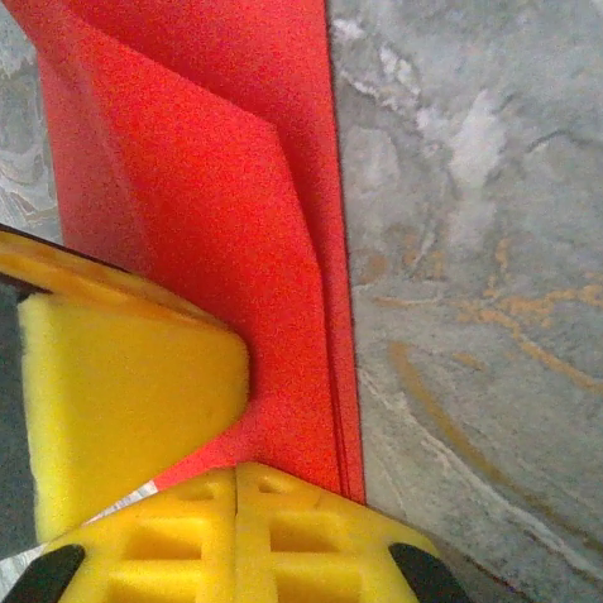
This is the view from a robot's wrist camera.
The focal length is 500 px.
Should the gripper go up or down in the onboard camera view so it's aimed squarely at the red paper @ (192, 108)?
up
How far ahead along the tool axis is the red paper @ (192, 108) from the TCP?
2.3 cm
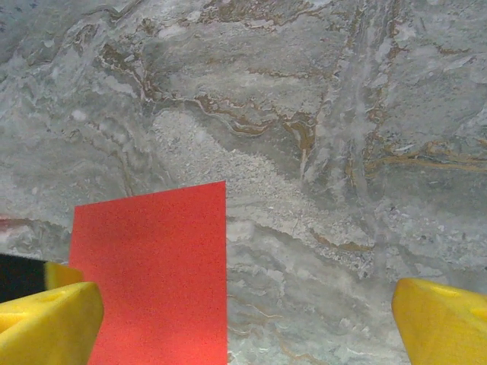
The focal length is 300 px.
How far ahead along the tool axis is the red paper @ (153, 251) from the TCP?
14.1 cm
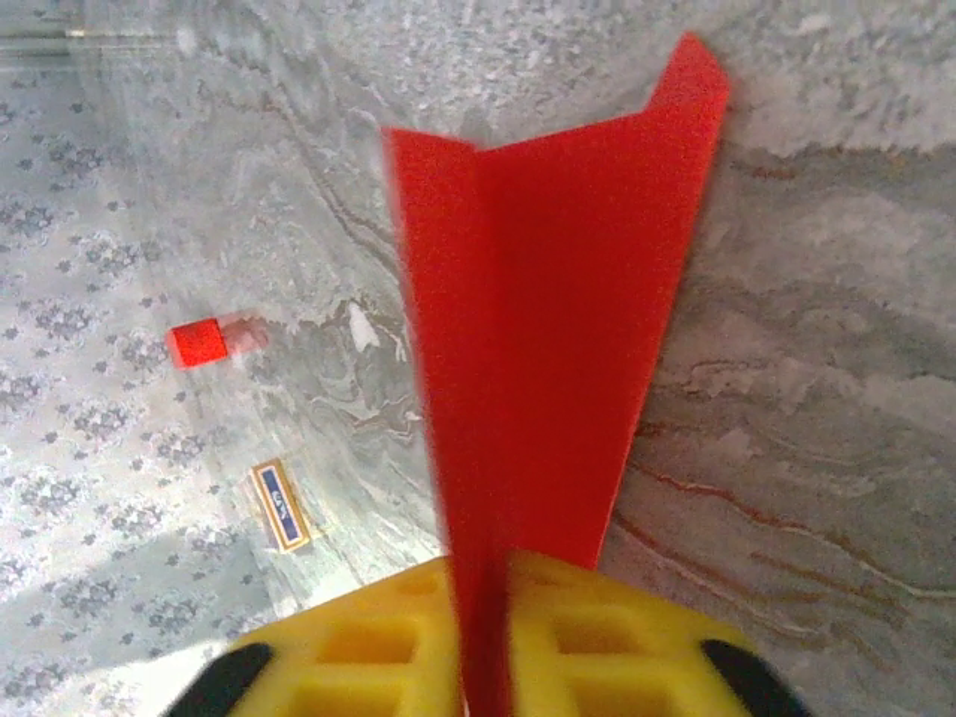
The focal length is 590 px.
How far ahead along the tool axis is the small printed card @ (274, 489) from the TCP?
24.0 cm
